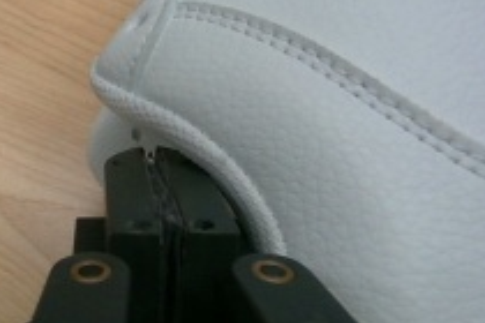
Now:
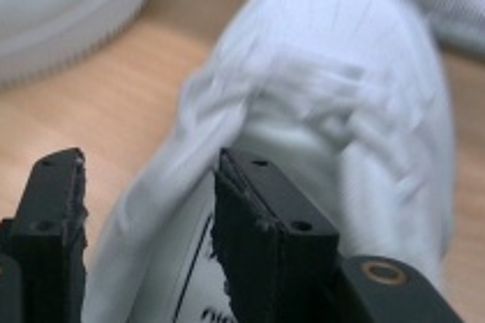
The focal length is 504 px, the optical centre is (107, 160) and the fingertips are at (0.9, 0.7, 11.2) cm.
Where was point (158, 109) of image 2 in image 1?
[81, 2]
